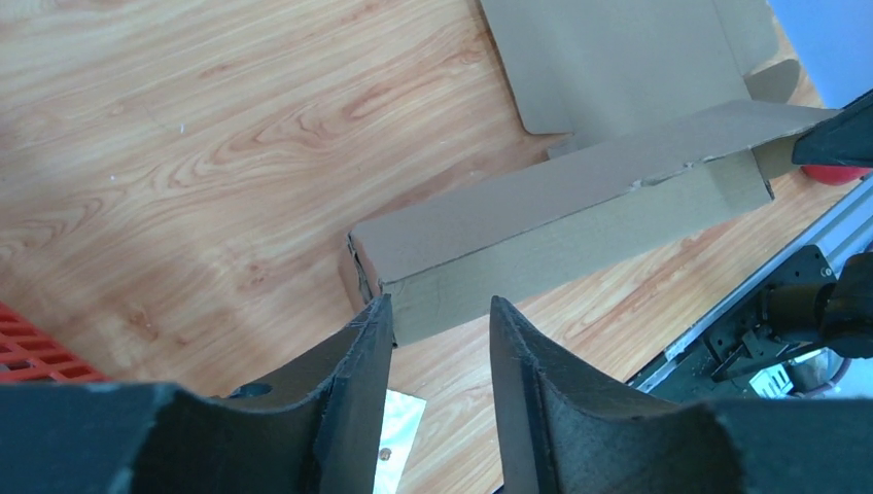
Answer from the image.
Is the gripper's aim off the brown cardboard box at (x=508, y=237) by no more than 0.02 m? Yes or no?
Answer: No.
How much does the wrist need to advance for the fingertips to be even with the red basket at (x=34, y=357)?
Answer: 37 mm.
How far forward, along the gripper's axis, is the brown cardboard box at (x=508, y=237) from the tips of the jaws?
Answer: 60 mm.
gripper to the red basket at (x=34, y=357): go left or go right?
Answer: Left.
